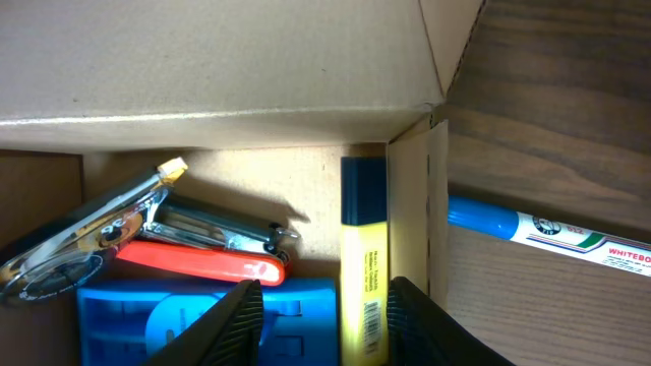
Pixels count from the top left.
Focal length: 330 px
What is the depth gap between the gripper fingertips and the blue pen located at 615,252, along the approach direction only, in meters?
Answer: 0.057m
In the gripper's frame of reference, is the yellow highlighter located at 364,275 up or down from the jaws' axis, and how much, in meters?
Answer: down by 0.040m
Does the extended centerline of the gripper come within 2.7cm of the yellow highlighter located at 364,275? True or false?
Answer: false
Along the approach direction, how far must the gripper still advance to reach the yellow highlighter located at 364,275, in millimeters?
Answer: 59mm
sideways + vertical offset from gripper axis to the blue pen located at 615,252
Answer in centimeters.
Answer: right by 14.0cm and down by 2.4cm
